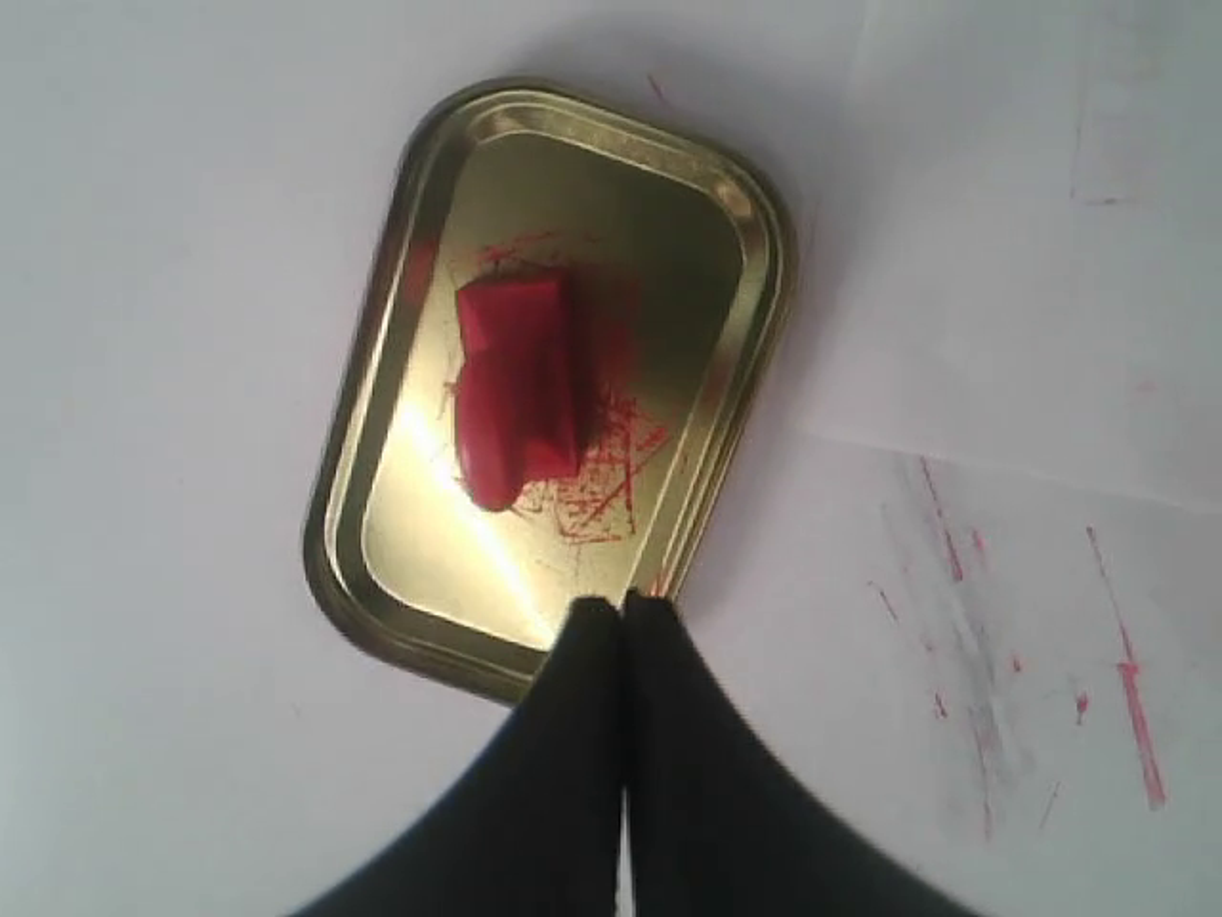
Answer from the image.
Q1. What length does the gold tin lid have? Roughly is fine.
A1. About 14 centimeters.

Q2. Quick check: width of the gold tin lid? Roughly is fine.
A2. About 9 centimeters.

